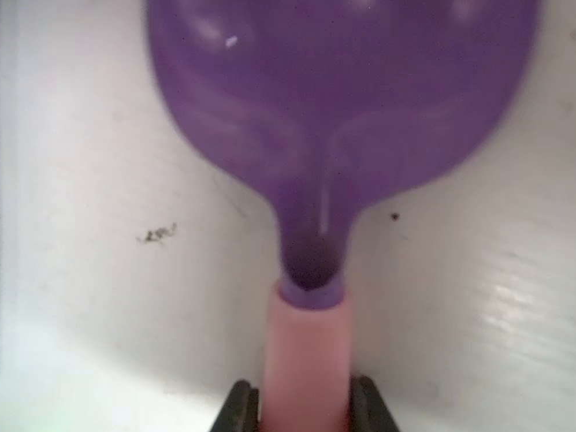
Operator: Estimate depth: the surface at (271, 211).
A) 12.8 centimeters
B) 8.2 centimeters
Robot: B
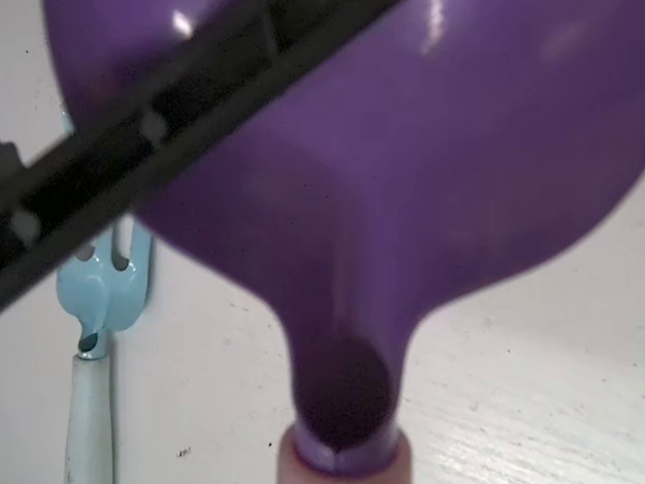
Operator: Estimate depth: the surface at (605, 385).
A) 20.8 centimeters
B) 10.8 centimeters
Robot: A
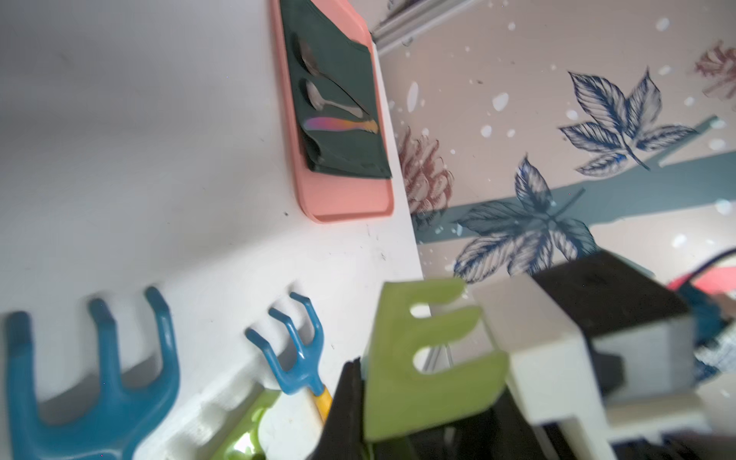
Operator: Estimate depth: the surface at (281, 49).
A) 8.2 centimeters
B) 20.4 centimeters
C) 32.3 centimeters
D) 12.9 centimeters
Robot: C
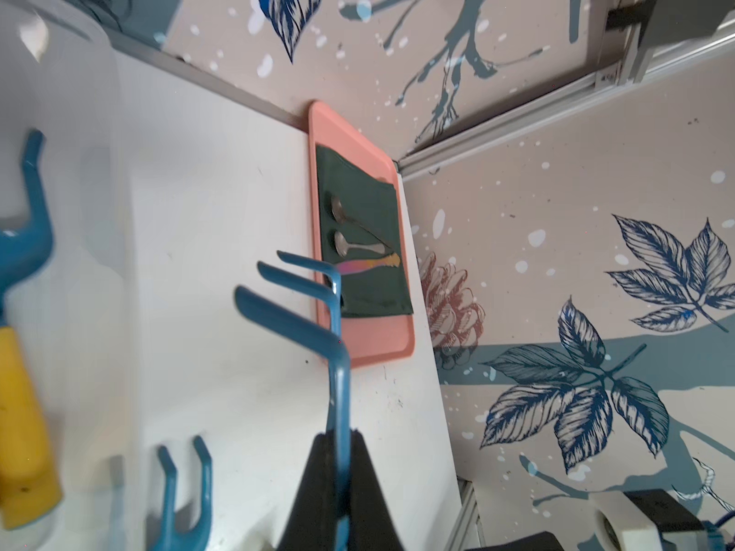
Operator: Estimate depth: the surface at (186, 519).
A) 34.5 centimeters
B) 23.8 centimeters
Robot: B
